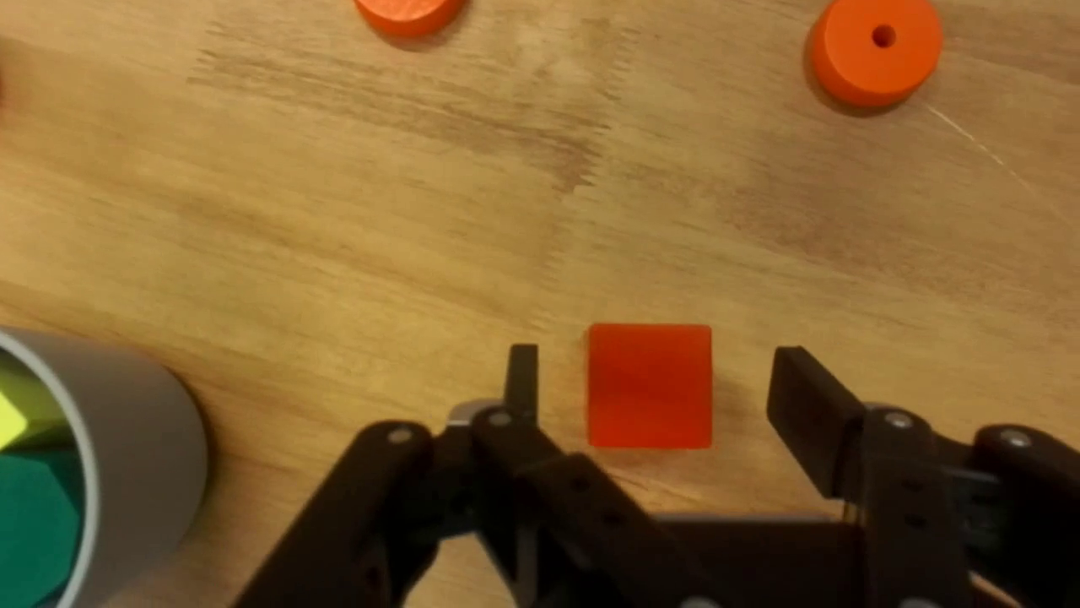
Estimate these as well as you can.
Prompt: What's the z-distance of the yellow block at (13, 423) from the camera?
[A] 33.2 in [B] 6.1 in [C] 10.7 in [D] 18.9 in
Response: B

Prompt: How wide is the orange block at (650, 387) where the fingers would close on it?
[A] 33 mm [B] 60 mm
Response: A

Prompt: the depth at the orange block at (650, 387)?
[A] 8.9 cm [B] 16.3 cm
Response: B

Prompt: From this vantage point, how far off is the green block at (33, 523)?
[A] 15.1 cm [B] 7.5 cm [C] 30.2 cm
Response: A

